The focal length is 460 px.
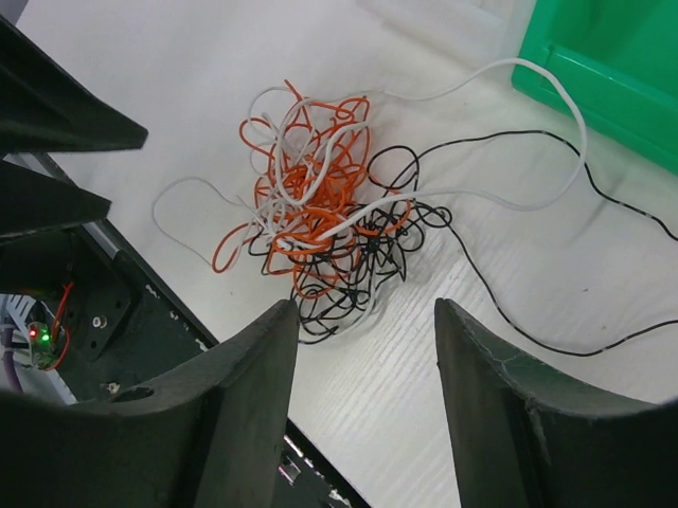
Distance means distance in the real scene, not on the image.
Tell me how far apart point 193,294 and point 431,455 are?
0.678 ft

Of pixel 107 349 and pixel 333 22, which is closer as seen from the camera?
pixel 333 22

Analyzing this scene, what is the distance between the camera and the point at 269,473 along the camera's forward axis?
10.7cm

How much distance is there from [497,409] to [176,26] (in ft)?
1.431

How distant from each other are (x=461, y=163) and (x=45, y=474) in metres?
0.263

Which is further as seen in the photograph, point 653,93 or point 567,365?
point 567,365

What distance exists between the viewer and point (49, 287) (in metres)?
0.390

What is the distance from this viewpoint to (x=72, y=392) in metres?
0.392

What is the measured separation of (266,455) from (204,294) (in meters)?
0.258

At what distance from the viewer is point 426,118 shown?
288mm

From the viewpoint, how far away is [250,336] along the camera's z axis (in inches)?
4.32

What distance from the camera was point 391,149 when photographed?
29.5 cm

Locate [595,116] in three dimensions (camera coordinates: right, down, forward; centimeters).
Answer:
(12.4, -6.6, 21.3)

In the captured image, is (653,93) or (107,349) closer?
(653,93)

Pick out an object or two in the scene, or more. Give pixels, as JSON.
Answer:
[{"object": "white strand", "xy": [569, 100]}, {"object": "green bin", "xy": [663, 86]}]

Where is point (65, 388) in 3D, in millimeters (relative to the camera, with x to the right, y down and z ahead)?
(-229, 114, 397)

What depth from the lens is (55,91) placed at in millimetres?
218

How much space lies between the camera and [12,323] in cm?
45.1
